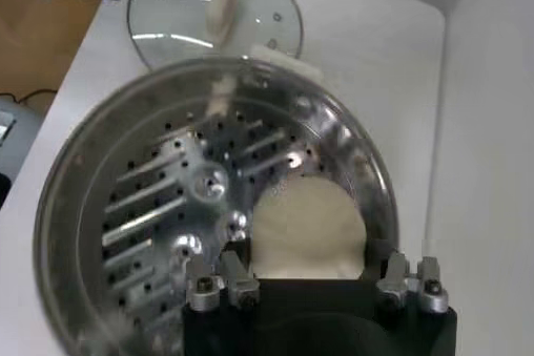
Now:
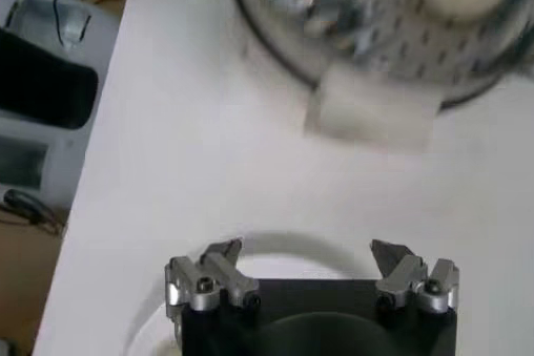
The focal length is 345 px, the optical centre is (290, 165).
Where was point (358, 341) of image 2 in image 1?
on the gripper
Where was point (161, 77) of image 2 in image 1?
[28, 277]
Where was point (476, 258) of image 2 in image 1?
out of view
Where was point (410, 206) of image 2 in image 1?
out of view
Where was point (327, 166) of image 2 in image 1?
out of view
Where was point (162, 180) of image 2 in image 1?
out of view
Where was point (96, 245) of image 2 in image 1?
out of view
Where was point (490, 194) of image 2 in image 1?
out of view
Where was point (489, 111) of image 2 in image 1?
hidden
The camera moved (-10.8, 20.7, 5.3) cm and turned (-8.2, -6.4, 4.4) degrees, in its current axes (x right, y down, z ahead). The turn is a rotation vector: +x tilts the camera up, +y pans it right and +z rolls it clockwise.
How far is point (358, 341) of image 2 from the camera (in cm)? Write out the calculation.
Same point in image 1: it moves with the camera, so can't triangulate
Estimated depth ≈ 12.3 cm
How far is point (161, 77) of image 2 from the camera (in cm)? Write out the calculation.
Same point in image 1: (28, 277)
Lens distortion: small
With the camera's turn undone = (28, 277) rotated by (8.2, 6.4, -4.4) degrees = (99, 235)
Disparity in y = 235 - 77 = 158 px
Pixels from centre = 235 - 165 = 70 px
Depth = (focal length * move down - pixels from centre * move ahead) / disparity = (345 * 20.7 - 70 * 5.3) / 158 = (7141.5 - 371) / 158 = 6770.5 / 158 = 42.9 cm
